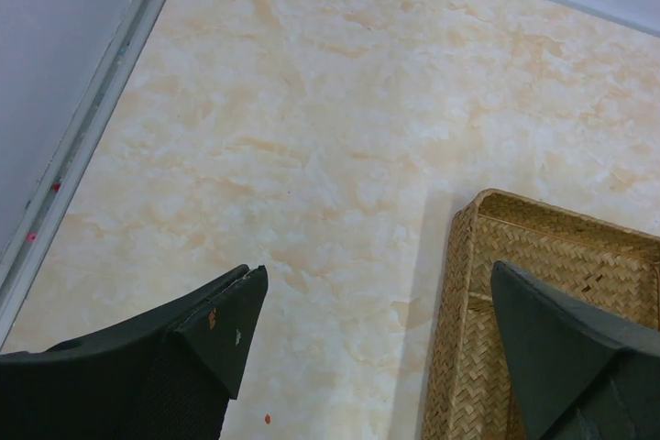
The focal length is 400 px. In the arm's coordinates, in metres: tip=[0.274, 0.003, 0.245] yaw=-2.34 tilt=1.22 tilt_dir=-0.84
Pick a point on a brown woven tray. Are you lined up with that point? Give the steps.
Brown woven tray: at (635, 274)
Going straight down, the gripper lands at: (325, 325)
Error right in the picture: about 0.343 m
Error up in the picture: about 0.062 m
Picture right, in the arm's axes = (cos(yaw), sin(yaw)) = (cos(-2.34), sin(-2.34)) = (-0.696, -0.718)
Picture up, in the arm's axes = (-sin(yaw), cos(yaw)) = (0.718, -0.696)
Move = error right * picture right + error up * picture up = 0.343 * (-0.696, -0.718) + 0.062 * (0.718, -0.696) = (-0.194, -0.289) m
New position = tip + move = (0.274, 0.003) + (-0.194, -0.289) = (0.080, -0.286) m
Length of the move = sqrt((-0.194)^2 + (-0.289)^2) = 0.348 m
Lined up (within 0.02 m)? 0.348 >= 0.02, so no
